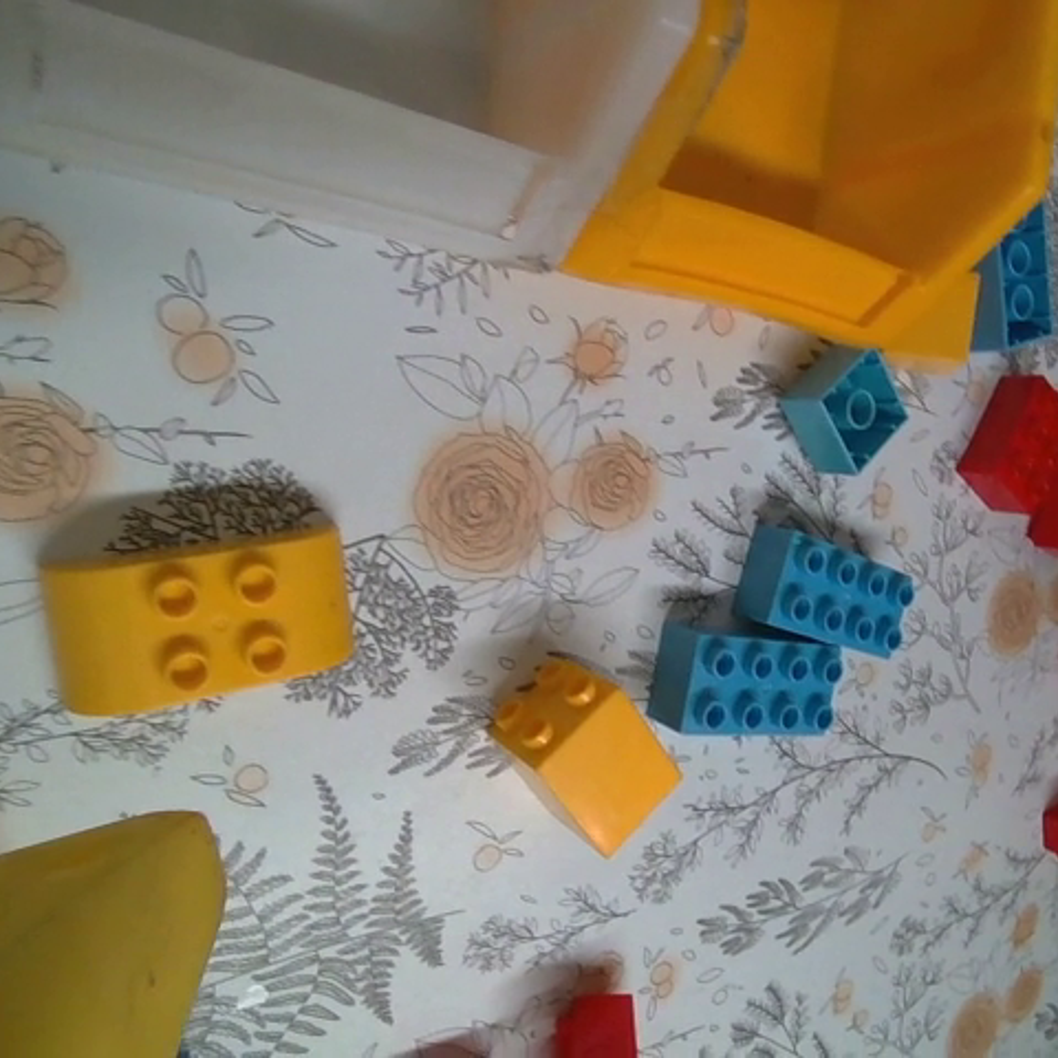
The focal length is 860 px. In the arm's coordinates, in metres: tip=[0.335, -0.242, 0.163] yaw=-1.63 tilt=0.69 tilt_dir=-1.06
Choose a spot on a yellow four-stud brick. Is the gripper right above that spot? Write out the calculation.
Yellow four-stud brick: pixel (190, 613)
Going straight down, the gripper lands at: (326, 635)
Offset right in the image ~ -0.029 m
Offset up in the image ~ 0.009 m
Image right, in the arm's axes = (cos(yaw), sin(yaw)) = (cos(-1.63), sin(-1.63)) = (-0.059, -0.998)
Image up, in the arm's axes = (-sin(yaw), cos(yaw)) = (0.998, -0.059)
Move = offset right * image right + offset up * image up = -0.029 * (-0.059, -0.998) + 0.009 * (0.998, -0.059) = (0.011, 0.028) m
Target = tip + move = (0.335, -0.242) + (0.011, 0.028) = (0.346, -0.214) m
Distance to move = sqrt(0.011**2 + 0.028**2) = 0.030 m
Lined up (within 0.02 m)? 0.030 >= 0.02, so no
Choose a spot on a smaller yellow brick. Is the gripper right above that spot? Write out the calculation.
Smaller yellow brick: pixel (585, 750)
Going straight down, the gripper lands at: (326, 635)
Offset right in the image ~ 0.062 m
Offset up in the image ~ -0.037 m
Image right, in the arm's axes = (cos(yaw), sin(yaw)) = (cos(-1.63), sin(-1.63)) = (-0.059, -0.998)
Image up, in the arm's axes = (-sin(yaw), cos(yaw)) = (0.998, -0.059)
Move = offset right * image right + offset up * image up = 0.062 * (-0.059, -0.998) + (-0.037) * (0.998, -0.059) = (-0.041, -0.060) m
Target = tip + move = (0.335, -0.242) + (-0.041, -0.060) = (0.294, -0.302) m
Distance to move = sqrt((-0.041)**2 + (-0.060)**2) = 0.073 m
Lined up (within 0.02 m)? 0.073 >= 0.02, so no
